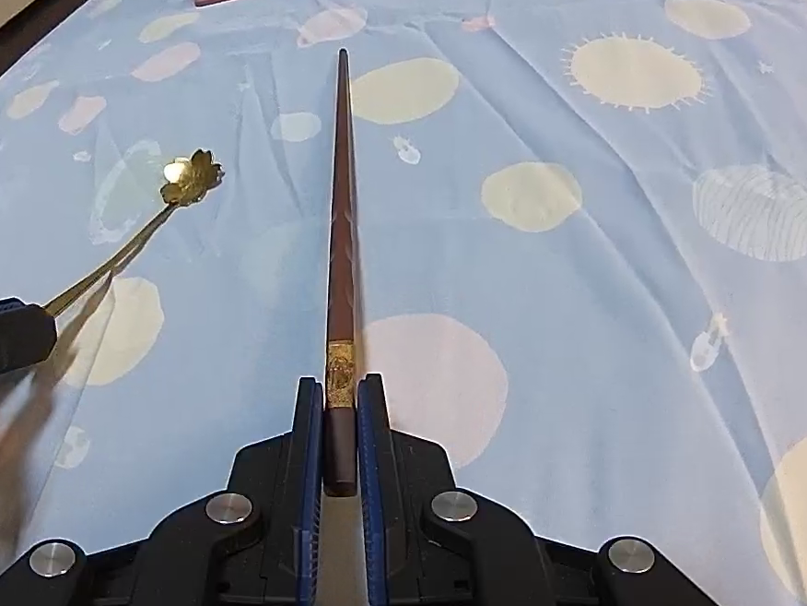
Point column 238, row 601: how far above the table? Its height is 58 millimetres.
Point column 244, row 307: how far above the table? It's 0 millimetres up.
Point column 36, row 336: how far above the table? It's 18 millimetres up.
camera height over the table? It's 126 millimetres up.
